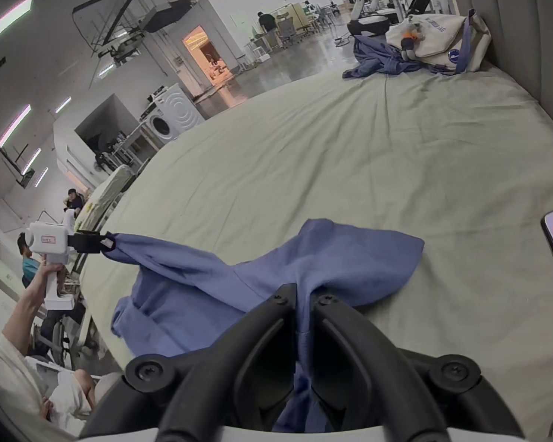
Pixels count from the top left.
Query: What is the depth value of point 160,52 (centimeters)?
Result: Roughly 508.5 cm.
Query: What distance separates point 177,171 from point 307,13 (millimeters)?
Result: Just about 6967 mm.
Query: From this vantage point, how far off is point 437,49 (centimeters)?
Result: Its depth is about 32.5 cm.
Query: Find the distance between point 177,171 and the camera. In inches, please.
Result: That's 32.0 in.
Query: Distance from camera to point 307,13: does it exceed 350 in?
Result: no
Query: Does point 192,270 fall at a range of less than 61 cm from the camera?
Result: yes
